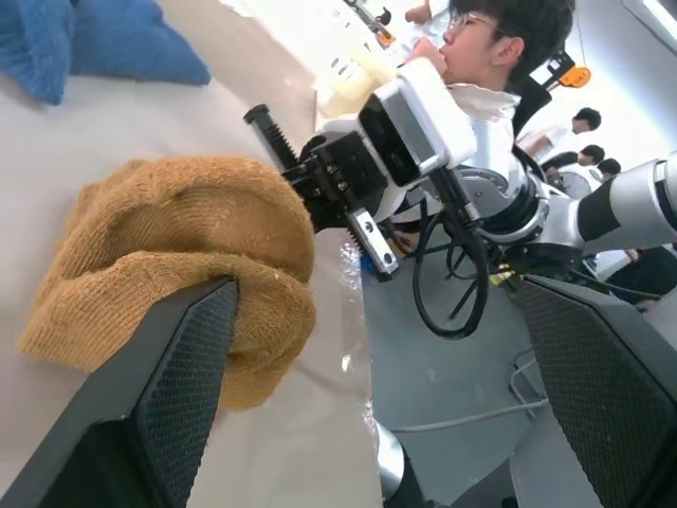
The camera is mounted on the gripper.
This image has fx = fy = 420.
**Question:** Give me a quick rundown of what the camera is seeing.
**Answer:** A crumpled orange-brown cloth sits on a pale covered table, with blue fabric at the top left and dark gripper fingers at the bottom of the view. Another robot arm with a black gripper and a white camera-like unit reaches in from the right. Several people are in the background, one of them wearing glasses.

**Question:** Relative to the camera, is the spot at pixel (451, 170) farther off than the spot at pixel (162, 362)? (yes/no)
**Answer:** Yes

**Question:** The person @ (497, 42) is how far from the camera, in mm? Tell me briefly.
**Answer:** Somewhere near 873 mm.

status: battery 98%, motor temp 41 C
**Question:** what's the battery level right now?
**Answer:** The battery is at 98%.

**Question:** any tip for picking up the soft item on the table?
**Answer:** Pinch a raised fold and lift gently

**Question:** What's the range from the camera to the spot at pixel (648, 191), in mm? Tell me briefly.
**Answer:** 286 mm from the camera.

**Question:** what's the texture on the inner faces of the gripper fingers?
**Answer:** Fine bumpy grid texture

